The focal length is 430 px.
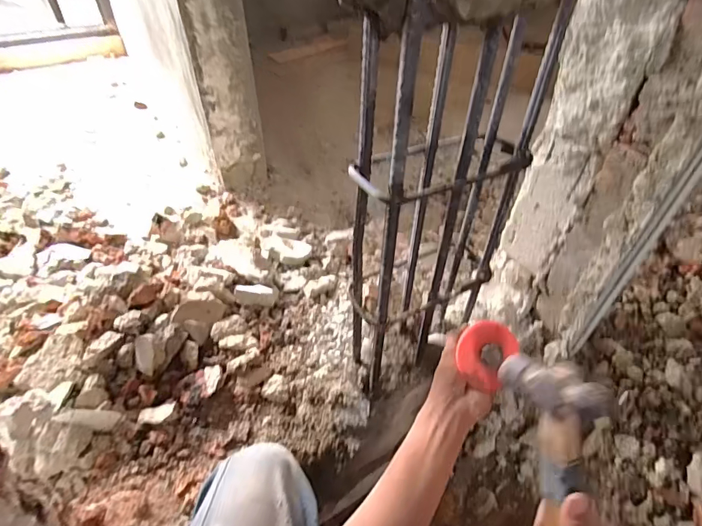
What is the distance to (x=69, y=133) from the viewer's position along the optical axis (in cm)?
164.5

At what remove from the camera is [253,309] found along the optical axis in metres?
0.903

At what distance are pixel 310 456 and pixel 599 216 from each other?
0.581 meters

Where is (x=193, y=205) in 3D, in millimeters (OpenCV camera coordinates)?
(-469, -173, 1357)

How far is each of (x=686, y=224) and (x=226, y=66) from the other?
4.176ft

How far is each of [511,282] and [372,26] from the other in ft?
2.026

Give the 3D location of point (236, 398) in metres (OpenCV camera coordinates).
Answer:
(-0.198, 0.239, 0.782)

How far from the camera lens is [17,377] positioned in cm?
75.7

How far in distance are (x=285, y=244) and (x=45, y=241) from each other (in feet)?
2.055

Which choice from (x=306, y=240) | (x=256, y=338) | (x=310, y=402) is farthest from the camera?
(x=306, y=240)

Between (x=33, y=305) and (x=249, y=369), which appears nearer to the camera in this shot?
(x=249, y=369)

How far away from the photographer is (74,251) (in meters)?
1.169

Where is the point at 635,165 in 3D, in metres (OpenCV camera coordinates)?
(0.369, -0.126, 0.531)

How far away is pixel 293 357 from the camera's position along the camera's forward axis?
0.820 metres

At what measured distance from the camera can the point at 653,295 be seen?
902mm

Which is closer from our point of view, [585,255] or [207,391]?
[585,255]

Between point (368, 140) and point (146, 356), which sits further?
point (146, 356)

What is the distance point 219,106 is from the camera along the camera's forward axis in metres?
1.214

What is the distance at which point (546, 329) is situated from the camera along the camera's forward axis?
0.789 m

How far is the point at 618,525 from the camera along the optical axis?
0.736 metres

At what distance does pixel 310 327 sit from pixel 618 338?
2.139 ft

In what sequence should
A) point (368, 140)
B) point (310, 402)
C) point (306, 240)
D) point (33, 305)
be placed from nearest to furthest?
point (368, 140)
point (310, 402)
point (33, 305)
point (306, 240)

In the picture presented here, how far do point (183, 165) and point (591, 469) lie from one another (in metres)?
1.443
